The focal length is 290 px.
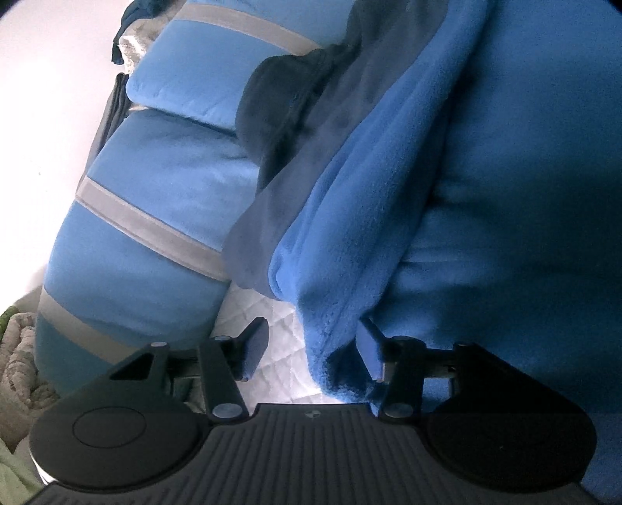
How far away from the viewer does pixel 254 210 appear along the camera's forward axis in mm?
288

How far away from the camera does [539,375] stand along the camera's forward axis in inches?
3.36

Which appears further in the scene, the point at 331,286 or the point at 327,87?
the point at 327,87

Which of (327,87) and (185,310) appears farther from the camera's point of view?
(185,310)

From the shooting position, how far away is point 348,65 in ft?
1.10

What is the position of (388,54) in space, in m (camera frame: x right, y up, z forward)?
(0.079, 0.210, 0.235)

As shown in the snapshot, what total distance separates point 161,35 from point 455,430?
0.63 m

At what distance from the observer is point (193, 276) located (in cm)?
40.8

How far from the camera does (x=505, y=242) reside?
0.12m

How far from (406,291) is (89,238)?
0.46 metres

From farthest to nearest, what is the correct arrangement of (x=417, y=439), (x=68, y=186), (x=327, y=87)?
1. (x=68, y=186)
2. (x=327, y=87)
3. (x=417, y=439)

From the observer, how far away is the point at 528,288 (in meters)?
0.10

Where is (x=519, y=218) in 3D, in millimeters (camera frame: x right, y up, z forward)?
(102, 19, 114)

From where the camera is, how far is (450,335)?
12.8 centimetres

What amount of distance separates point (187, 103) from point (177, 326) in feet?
1.19

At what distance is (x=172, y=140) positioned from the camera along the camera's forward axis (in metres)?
0.39

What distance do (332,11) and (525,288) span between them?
1.805 ft

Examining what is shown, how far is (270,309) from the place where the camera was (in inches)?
12.62

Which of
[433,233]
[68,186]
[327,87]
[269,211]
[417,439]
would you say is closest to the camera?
[417,439]

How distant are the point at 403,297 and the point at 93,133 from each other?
0.83m

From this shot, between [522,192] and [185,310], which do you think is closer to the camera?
[522,192]

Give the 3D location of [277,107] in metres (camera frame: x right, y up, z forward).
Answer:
(-0.044, 0.199, 0.344)

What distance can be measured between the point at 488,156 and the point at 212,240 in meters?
0.37
